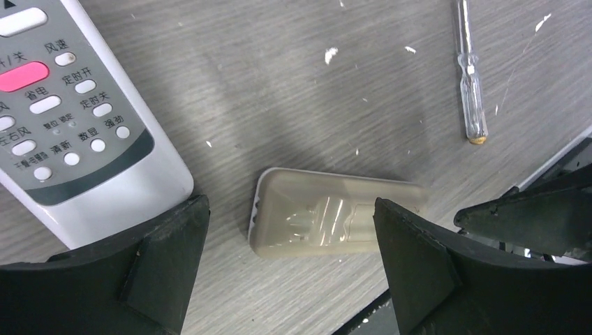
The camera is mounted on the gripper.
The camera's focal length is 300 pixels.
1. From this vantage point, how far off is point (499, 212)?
0.180 m
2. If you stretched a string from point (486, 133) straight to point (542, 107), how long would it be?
0.120 m
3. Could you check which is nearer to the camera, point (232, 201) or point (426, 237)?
Point (426, 237)
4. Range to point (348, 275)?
0.224 m
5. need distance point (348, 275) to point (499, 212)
0.108 m
